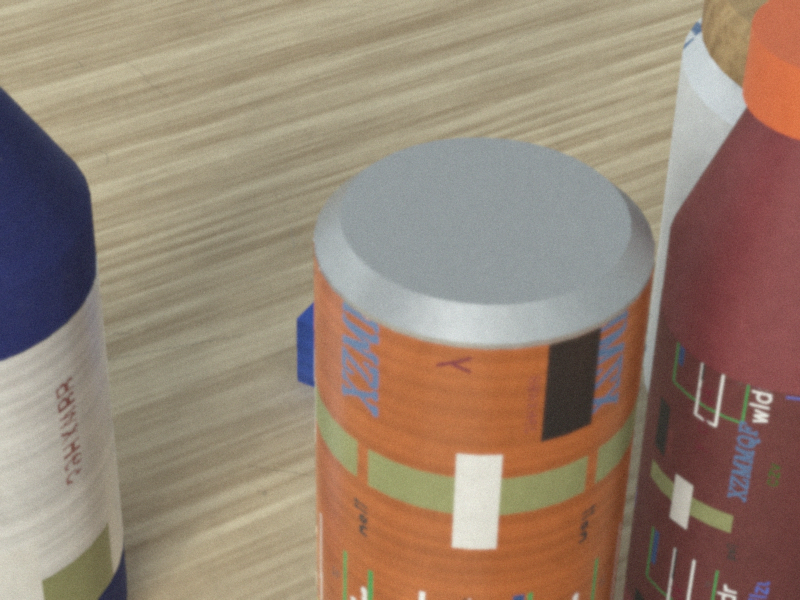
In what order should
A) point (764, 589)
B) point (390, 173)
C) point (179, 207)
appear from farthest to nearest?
point (179, 207)
point (764, 589)
point (390, 173)

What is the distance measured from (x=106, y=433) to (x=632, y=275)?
133 mm

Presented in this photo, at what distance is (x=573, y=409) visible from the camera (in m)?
0.292

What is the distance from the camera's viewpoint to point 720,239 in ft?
1.101

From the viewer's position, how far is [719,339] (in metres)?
0.340

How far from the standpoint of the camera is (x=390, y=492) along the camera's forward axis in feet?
0.995

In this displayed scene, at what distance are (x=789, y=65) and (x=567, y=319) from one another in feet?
0.212

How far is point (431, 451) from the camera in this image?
0.294 m

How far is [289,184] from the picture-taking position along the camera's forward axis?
1.781 ft

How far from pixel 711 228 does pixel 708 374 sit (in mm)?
27

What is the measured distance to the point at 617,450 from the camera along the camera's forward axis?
1.013 ft

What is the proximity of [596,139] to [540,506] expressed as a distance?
27.6cm

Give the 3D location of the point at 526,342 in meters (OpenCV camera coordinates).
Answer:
(0.018, 0.006, 0.281)

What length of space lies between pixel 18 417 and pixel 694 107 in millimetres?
156

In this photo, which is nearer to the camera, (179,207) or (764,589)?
(764,589)

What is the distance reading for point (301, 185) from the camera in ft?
1.780

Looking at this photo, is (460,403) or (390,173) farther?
(390,173)

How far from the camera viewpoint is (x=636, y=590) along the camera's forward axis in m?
0.394

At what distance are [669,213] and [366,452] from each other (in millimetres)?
153

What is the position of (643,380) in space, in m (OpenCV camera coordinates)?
(0.060, 0.020, 0.478)

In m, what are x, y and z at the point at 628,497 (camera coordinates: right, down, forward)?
(0.052, 0.045, 0.444)

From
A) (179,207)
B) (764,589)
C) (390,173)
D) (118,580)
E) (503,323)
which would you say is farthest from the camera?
(179,207)

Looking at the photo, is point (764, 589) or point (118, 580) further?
point (118, 580)
